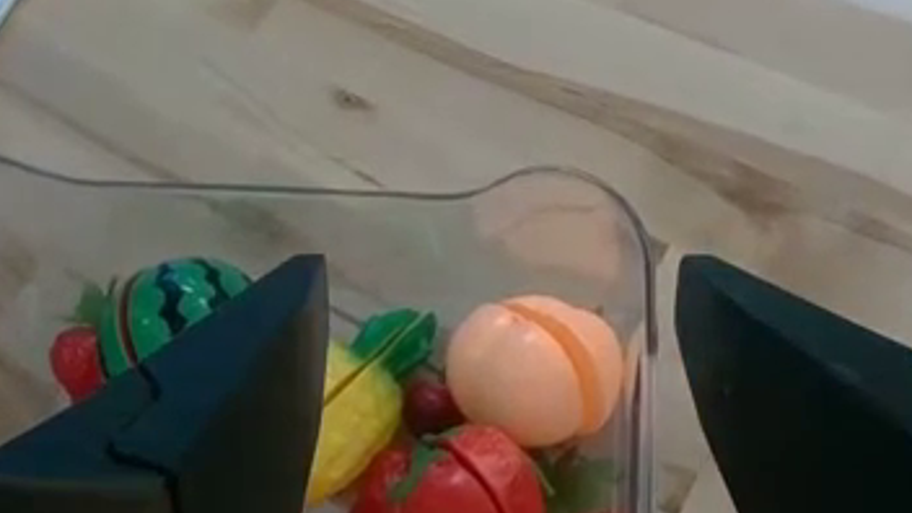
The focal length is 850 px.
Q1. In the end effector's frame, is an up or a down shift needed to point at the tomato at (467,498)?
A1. down

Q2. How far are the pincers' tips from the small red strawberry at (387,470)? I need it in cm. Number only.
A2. 19.3

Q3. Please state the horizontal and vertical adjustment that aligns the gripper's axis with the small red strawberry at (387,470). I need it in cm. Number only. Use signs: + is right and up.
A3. [-3.0, -14.2]

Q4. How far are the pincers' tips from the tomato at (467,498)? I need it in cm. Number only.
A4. 16.3

